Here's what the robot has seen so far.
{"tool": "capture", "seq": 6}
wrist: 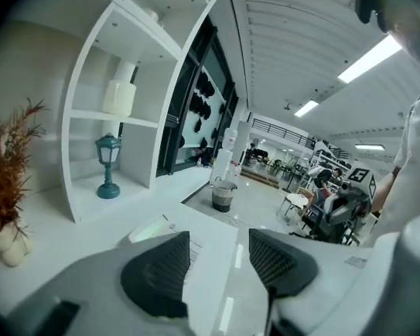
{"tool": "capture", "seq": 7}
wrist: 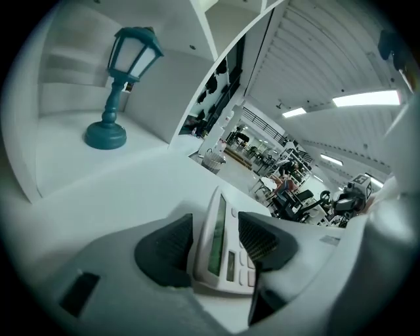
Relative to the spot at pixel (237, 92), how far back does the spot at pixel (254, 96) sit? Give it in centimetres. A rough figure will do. approximately 57 cm
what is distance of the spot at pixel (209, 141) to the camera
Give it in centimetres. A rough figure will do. approximately 230 cm
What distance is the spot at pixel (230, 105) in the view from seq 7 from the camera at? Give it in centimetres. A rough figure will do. approximately 318 cm
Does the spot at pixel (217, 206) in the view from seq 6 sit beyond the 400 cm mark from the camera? no
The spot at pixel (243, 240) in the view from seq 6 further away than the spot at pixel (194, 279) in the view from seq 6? yes
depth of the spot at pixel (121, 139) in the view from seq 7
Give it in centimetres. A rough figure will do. approximately 13 cm
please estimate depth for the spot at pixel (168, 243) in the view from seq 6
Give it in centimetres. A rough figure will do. approximately 7 cm
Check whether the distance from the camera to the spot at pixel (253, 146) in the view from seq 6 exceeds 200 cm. yes
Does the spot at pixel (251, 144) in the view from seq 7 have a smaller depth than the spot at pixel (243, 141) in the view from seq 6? no
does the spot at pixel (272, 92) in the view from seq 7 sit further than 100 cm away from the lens yes
